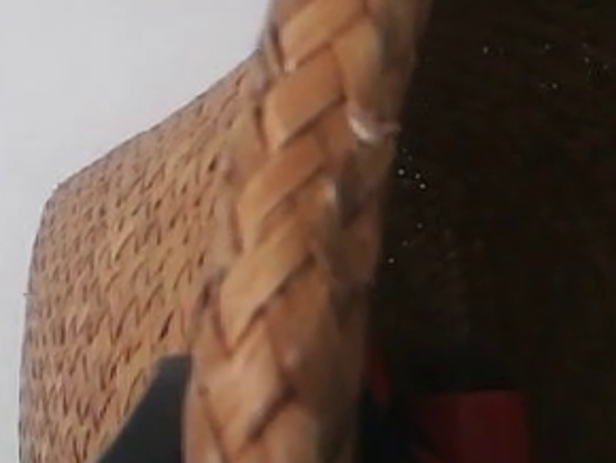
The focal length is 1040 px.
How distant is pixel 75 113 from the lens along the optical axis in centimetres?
46.0

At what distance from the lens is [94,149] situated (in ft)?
1.480

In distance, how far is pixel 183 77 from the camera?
19.15 inches

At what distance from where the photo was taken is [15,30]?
479 mm

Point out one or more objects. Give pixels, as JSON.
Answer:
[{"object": "straw basket", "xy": [296, 221]}]

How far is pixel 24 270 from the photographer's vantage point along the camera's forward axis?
1.345ft

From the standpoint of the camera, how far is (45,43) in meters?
0.479
